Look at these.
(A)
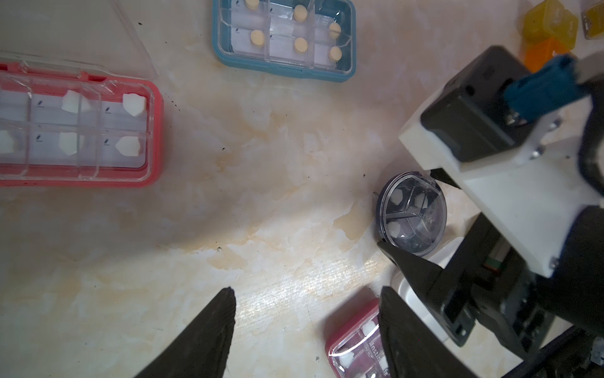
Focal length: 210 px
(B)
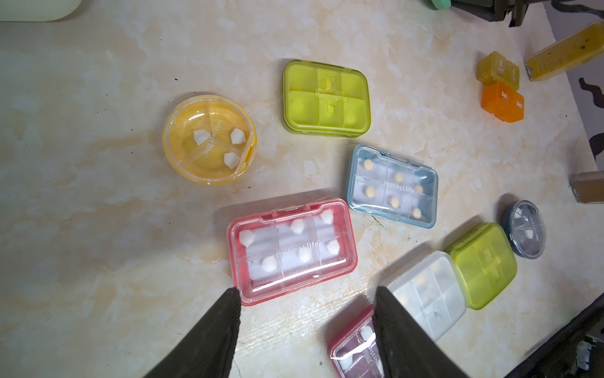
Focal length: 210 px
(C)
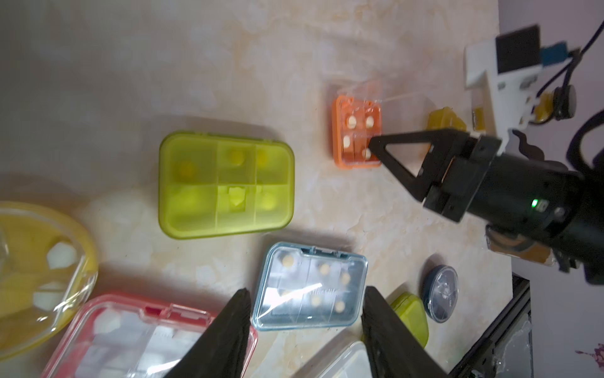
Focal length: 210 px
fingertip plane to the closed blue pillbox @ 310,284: 0.072m.
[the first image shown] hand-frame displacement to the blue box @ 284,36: Left by 0.015m / up by 0.112m / forward by 0.150m.
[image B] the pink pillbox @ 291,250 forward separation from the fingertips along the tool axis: 0.080m.
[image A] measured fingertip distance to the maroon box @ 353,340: 0.116m.
